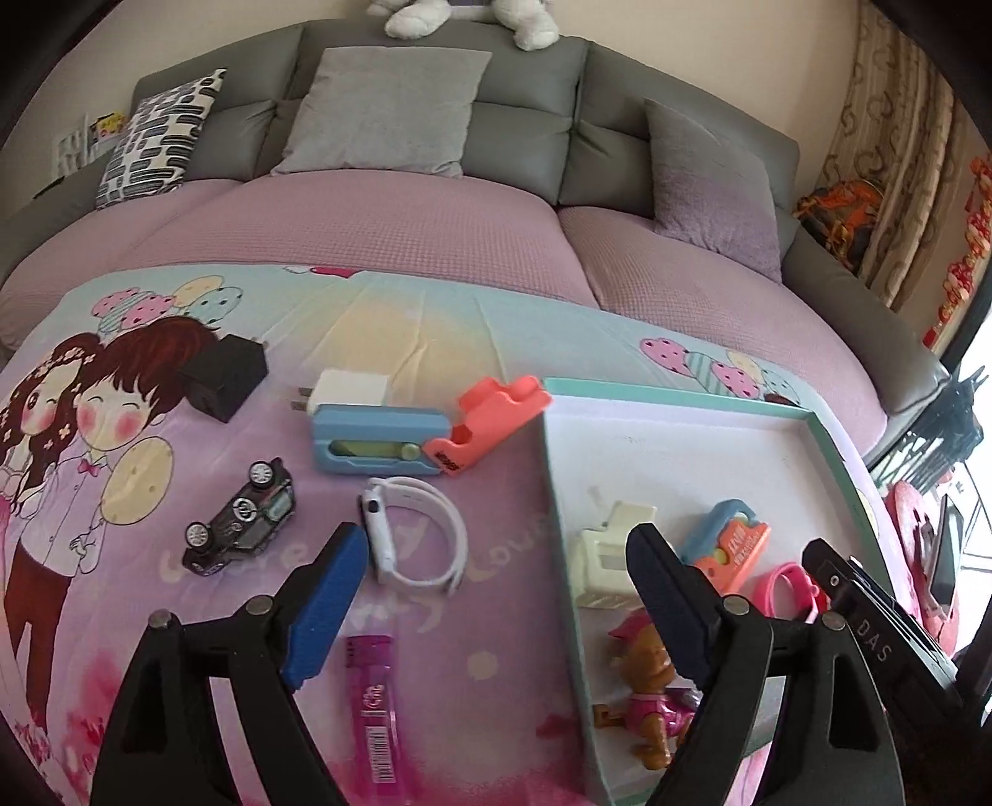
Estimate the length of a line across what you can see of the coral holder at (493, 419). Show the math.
Actual size ≈ 7.2 cm
Edge pixels: (429, 459), (536, 377)
Size in pixels = √((536 - 429)² + (459 - 377)²) = 135 px
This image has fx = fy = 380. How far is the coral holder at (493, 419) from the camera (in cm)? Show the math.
Distance = focal length × actual size / size in pixels = 380 × 7.2 / 135 = 20.3 cm
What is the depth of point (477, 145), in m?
0.674
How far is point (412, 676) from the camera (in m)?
0.136
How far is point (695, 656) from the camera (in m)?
0.062
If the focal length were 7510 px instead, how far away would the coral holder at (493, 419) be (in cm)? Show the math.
Distance = focal length × actual size / size in pixels = 7510 × 7.2 / 135 = 400.5 cm
